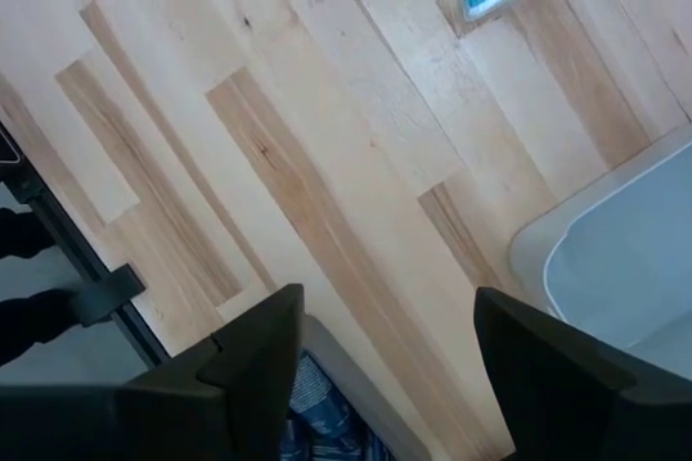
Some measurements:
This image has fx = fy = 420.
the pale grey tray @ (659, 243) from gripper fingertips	30 cm.
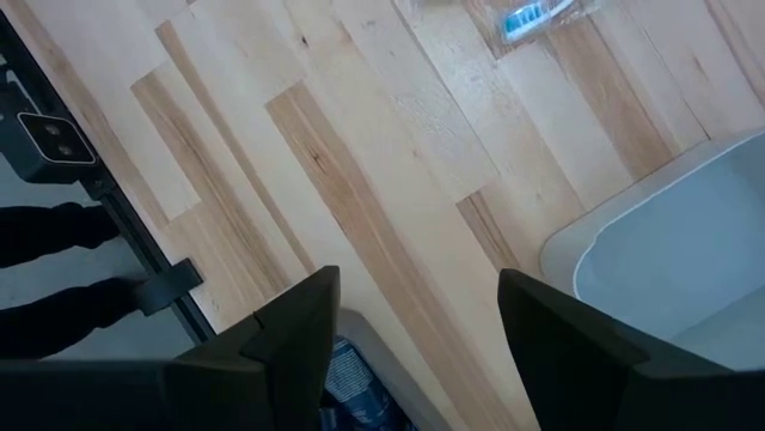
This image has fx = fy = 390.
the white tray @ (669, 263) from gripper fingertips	30 cm.
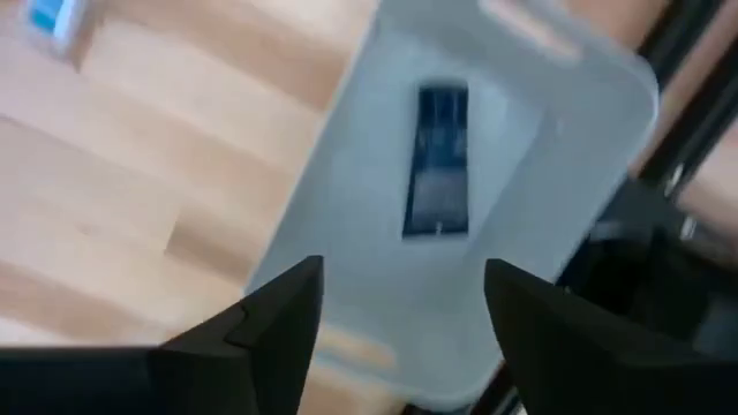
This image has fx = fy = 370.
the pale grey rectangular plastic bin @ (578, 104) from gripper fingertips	16 cm.
